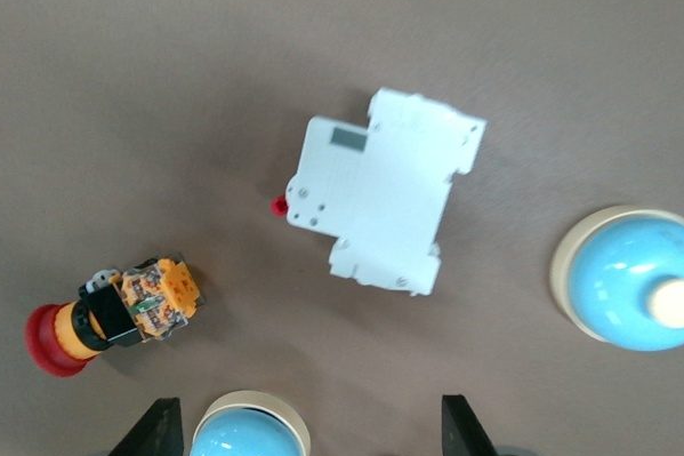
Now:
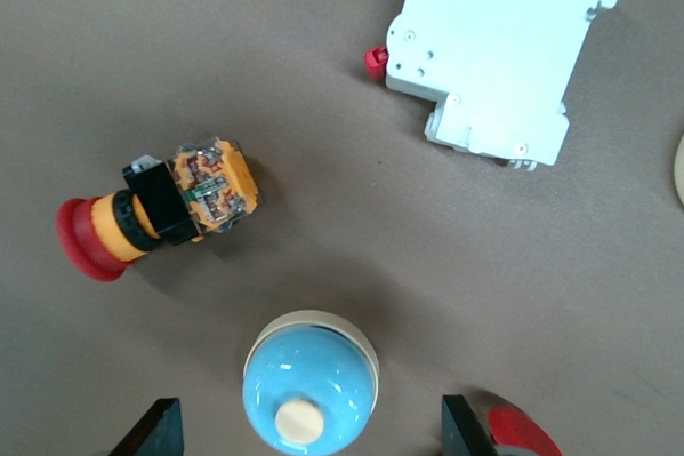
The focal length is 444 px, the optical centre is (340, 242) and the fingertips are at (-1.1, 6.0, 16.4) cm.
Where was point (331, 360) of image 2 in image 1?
[261, 440]
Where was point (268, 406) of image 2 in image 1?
out of view
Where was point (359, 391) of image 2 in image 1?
out of view
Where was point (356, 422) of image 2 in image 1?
out of view
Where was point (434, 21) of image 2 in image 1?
[323, 181]
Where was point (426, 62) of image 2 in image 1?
[319, 213]
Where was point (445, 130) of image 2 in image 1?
[338, 267]
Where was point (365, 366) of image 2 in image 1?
[293, 441]
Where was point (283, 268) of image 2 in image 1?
[225, 355]
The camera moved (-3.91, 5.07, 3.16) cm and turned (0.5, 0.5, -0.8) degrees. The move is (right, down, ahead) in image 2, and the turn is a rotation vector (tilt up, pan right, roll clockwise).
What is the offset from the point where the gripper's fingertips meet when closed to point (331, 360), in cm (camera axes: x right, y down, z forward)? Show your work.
In image 1: (261, 440)
Lens distortion: small
Corrected for the turn = (261, 440) rotated by (-0.5, -0.5, 0.8) degrees = (254, 444)
Parallax in y = 444 - 360 = 84 px
Pixels from centre = 444 - 242 = 202 px
Depth = (focal length * move down - pixels from centre * move ahead) / parallax = (444 * 5.07 - 202 * 3.16) / 84 = (2251.08 - 638.32) / 84 = 1612.76 / 84 = 19.2 cm
Right of the camera = (x - centre x) * depth / focal length = (331 - 340) * 19.2 / 444 = -0.4 cm
Down from the camera = (y - centre y) * depth / focal length = (360 - 242) * 19.2 / 444 = 5.1 cm
Offset = (right, down, depth) - fingertips = (-0.4, 5.1, 19.2) - (-1.1, 6.0, 16.4) = (0.7, -0.9, 2.8) cm
Would closing now pinch that exact spot? no
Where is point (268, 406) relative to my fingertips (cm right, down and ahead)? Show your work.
In image 1: out of view, so can't triangulate
Depth: about 18.3 cm
Right of the camera = (x - centre x) * depth / focal length = (268 - 340) * 18.3 / 444 = -3.0 cm
Down from the camera = (y - centre y) * depth / focal length = (406 - 242) * 18.3 / 444 = 6.8 cm
Offset = (right, down, depth) - fingertips = (-3.0, 6.8, 18.3) - (-1.1, 6.0, 16.4) = (-1.9, 0.8, 1.9) cm
Would closing now pinch that exact spot? no
